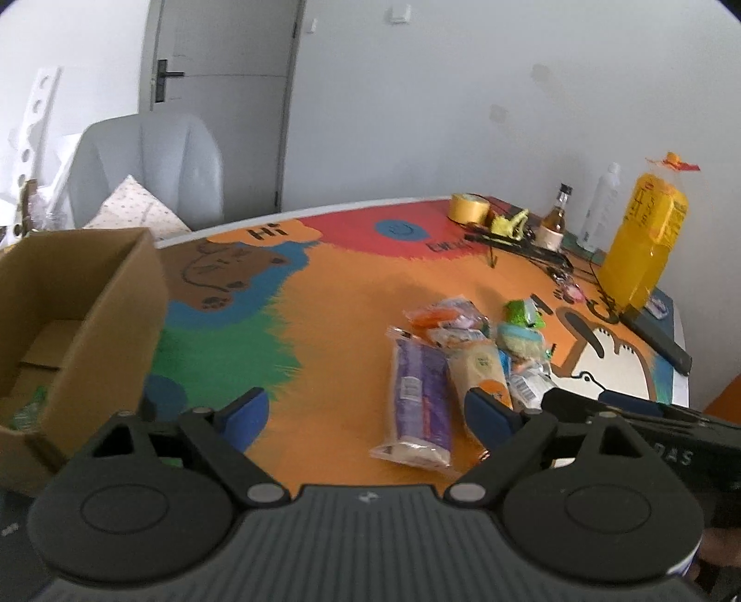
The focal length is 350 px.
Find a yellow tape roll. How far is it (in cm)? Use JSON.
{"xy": [467, 207], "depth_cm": 63.1}
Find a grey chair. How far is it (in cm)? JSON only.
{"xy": [149, 172], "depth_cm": 80.0}
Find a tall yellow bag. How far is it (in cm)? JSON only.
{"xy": [647, 241], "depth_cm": 42.7}
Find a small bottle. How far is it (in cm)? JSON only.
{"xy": [554, 217], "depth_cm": 57.9}
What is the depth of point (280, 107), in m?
1.70
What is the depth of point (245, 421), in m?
0.12
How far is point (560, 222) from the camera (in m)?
0.58
